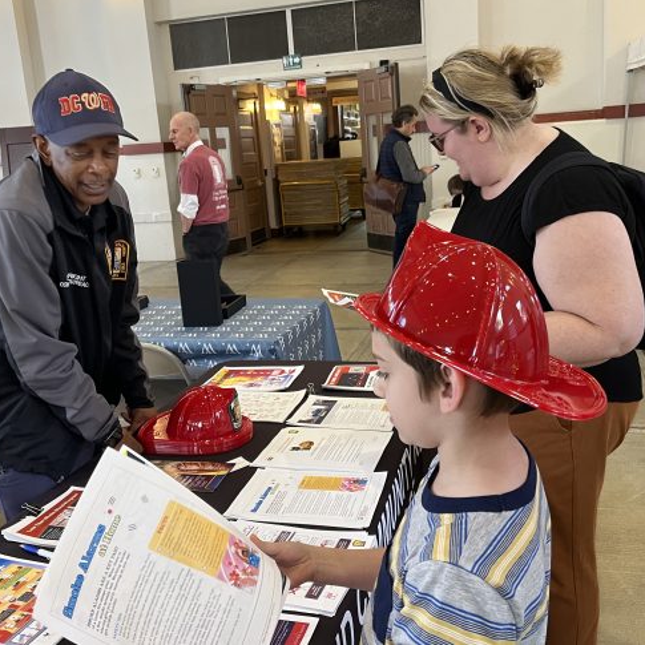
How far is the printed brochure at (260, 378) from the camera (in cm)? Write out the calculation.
Endpoints: (207, 380), (295, 379)
True size ≈ 27.7 cm
Apparent size = √((295 - 207)² + (380 - 379)²) = 88 px
Focal length ≈ 720 px
Depth = focal length · true size / apparent size = 720 · 27.7 / 88 = 226.6 cm
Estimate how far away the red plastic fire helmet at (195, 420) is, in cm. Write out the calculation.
Endpoints: (139, 444), (248, 417)
True size ≈ 27.0 cm
Apparent size = √((248 - 139)² + (444 - 417)²) = 112 px
Depth = focal length · true size / apparent size = 720 · 27.0 / 112 = 173.6 cm
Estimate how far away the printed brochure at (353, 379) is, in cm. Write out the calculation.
Endpoints: (327, 377), (376, 377)
True size ≈ 14.7 cm
Apparent size = 376 - 327 = 49 px
Depth = focal length · true size / apparent size = 720 · 14.7 / 49 = 216.0 cm
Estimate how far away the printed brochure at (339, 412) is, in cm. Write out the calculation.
Endpoints: (287, 420), (392, 426)
True size ≈ 27.8 cm
Apparent size = √((392 - 287)² + (426 - 420)²) = 105 px
Depth = focal length · true size / apparent size = 720 · 27.8 / 105 = 190.6 cm
